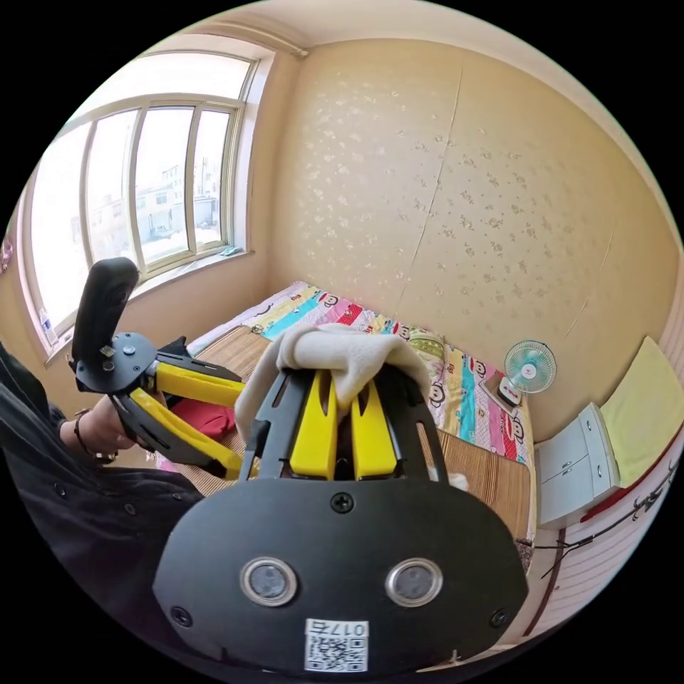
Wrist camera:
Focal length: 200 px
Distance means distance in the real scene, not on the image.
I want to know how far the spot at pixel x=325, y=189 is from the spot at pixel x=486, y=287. approx. 1.85 m
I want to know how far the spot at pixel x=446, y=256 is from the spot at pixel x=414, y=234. approx. 0.35 m
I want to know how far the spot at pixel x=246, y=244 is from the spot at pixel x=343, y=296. approx. 1.29 m
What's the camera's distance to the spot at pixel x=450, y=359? approx. 1.76 m
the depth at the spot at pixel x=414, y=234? approx. 1.58 m
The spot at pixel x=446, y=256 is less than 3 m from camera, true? yes
